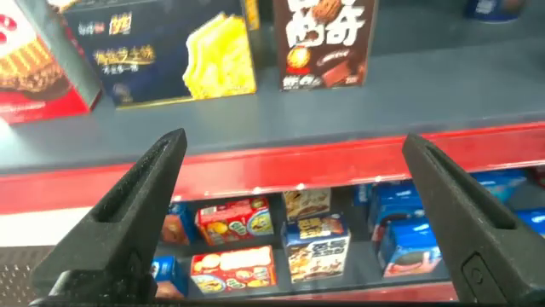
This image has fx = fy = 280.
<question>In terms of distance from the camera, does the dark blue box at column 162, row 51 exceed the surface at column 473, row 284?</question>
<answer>yep</answer>
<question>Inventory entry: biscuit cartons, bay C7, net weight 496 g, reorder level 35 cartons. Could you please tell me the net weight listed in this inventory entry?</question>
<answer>The listed net weight is 496 g.</answer>
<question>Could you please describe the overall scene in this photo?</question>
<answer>The photo shows dark store-style shelves with red front edges, stocked with colourful packaged snack boxes. Larger boxes, including a dark blue one and a brown one, stand on the upper shelf, while smaller red, blue and brown boxes sit below. Two dark gripper fingers reach in from the left and right sides.</answer>
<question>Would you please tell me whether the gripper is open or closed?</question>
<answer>It is open.</answer>
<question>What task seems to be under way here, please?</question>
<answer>Possibly picking or restocking snack boxes.</answer>
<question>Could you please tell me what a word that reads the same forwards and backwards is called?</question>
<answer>A word that reads the same forwards and backwards is called a palindrome.</answer>
